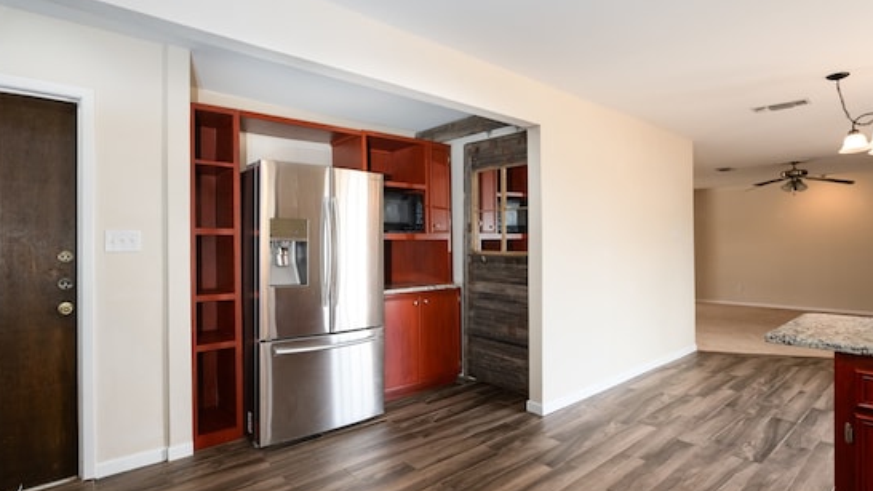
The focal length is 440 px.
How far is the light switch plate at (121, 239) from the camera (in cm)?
244.9
